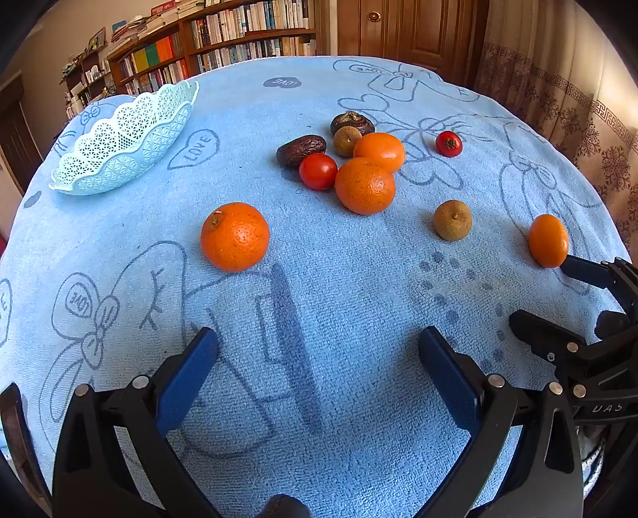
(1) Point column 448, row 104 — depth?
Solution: 29.7 cm.
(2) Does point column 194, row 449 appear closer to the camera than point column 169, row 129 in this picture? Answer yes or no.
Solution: Yes.
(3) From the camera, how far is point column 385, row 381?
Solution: 9.6 cm.
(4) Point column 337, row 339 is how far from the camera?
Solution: 10.9 cm.
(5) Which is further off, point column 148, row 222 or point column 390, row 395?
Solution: Point column 148, row 222.
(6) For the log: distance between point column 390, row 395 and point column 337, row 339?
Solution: 3.6 cm.
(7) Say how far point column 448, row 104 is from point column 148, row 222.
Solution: 43.7 cm.
